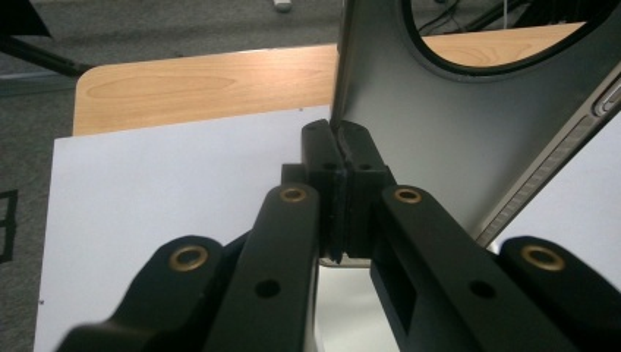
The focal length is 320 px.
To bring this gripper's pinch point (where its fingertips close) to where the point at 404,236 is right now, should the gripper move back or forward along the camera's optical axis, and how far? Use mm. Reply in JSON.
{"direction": "back", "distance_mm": 41}

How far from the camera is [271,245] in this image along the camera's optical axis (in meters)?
0.064

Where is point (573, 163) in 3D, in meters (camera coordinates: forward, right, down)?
(0.304, 0.253, -0.012)

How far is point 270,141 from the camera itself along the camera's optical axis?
0.274m

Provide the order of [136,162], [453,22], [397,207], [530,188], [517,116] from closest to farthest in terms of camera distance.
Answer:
[397,207] → [517,116] → [530,188] → [136,162] → [453,22]

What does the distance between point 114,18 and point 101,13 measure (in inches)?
2.13

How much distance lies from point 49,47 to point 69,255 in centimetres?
125.6

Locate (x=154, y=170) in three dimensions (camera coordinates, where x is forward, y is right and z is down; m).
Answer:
(0.248, -0.122, -0.004)

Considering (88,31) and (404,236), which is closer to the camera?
(404,236)

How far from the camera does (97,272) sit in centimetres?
21.1

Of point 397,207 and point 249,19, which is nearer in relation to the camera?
point 397,207

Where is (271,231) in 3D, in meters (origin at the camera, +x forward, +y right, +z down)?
(0.068, -0.008, 0.012)

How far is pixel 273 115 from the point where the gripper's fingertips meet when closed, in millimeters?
189

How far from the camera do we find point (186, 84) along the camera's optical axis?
31.8 centimetres

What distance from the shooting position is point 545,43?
418 millimetres

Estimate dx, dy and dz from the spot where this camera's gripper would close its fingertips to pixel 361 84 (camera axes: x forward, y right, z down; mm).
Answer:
(5, 13, -28)

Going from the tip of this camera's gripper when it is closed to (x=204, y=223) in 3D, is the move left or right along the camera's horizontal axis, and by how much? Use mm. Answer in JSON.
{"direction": "left", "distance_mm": 83}

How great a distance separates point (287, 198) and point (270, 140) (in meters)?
0.201

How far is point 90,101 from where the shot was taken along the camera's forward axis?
29.9 cm

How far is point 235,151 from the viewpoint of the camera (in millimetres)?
264

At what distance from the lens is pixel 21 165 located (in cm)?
93.8

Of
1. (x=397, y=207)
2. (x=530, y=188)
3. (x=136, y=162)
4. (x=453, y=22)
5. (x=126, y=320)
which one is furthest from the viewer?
(x=453, y=22)

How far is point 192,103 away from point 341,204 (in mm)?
264

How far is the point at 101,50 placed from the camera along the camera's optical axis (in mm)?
1117

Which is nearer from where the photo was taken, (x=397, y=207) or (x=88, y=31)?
(x=397, y=207)

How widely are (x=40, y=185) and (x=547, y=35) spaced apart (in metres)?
1.231

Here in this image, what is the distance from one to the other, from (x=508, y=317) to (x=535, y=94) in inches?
3.95
